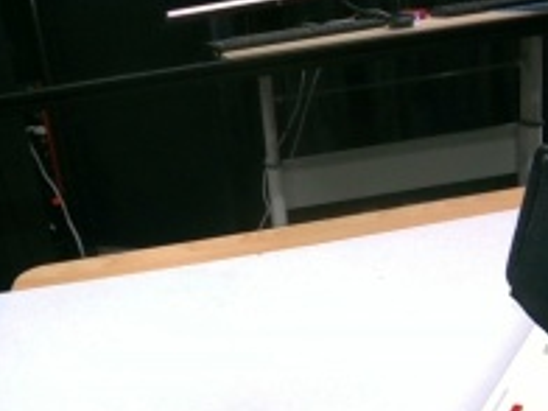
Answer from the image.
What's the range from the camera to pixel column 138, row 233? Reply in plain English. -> The depth is 2.20 meters.
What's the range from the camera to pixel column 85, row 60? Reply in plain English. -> The depth is 2.06 meters.
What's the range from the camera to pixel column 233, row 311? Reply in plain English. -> The depth is 0.37 meters.
